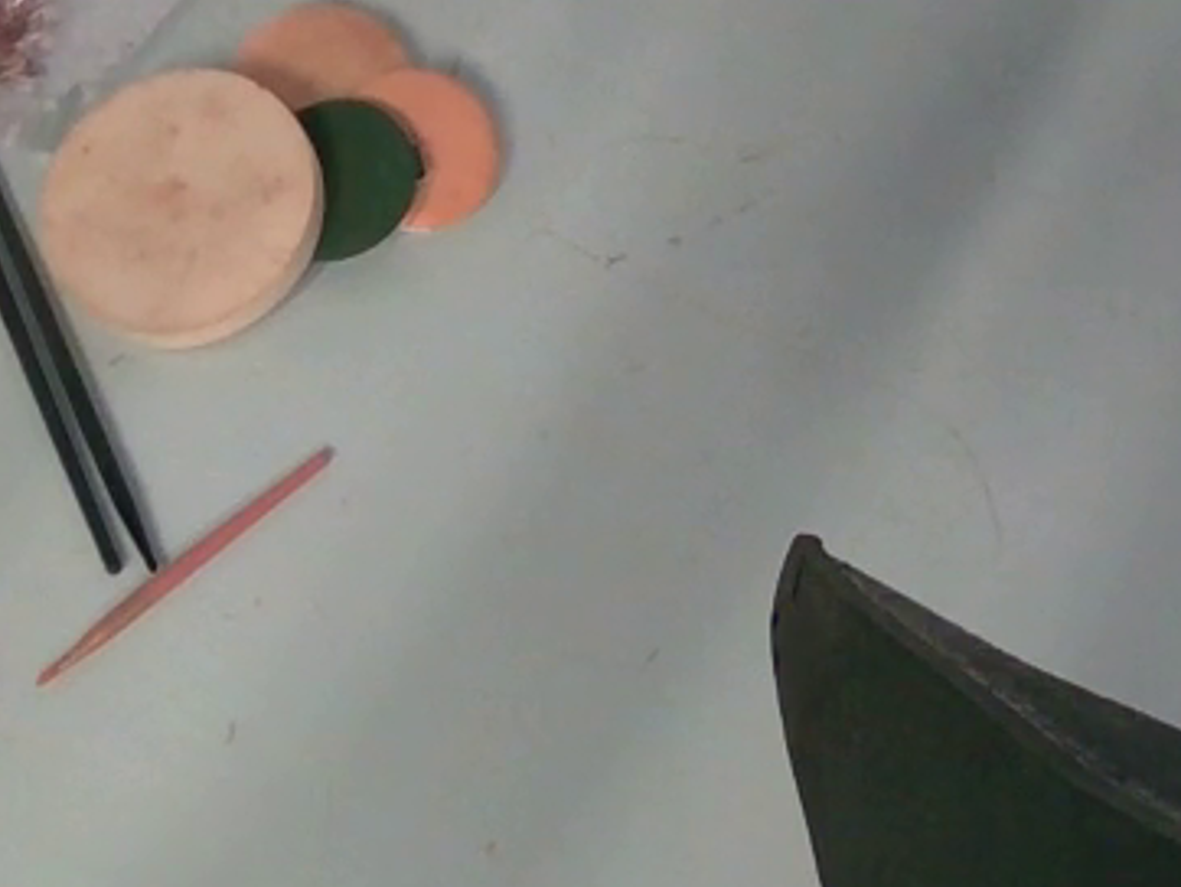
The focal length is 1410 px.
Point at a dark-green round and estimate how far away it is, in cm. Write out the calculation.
Pixel: (370, 161)
Edge pixels: (355, 103), (372, 246)
Apparent span = √((372 - 355)² + (246 - 103)²) = 144 px
Physical span ≈ 4.7 cm
Depth = focal length · physical span / apparent span = 1410 · 4.7 / 144 = 46.0 cm
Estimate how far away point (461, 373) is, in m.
0.426
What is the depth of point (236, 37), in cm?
47.6
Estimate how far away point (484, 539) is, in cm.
40.5
